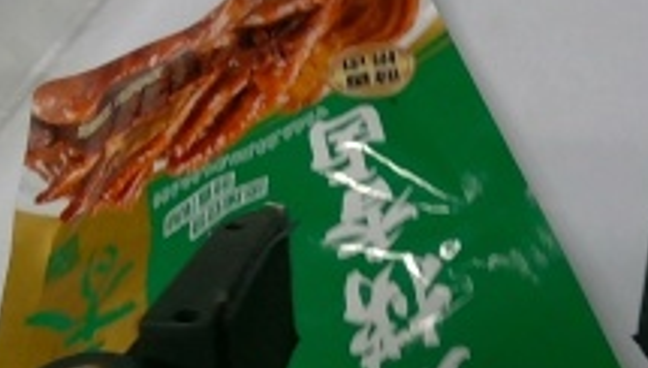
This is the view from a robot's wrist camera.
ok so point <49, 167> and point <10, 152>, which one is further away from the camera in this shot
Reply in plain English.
The farther one is point <10, 152>.
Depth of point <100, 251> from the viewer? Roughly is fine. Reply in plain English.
Close to 20 cm.
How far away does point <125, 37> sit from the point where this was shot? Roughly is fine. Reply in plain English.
31 cm or so.
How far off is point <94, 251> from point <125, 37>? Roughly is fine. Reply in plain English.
My estimate is 14 cm.
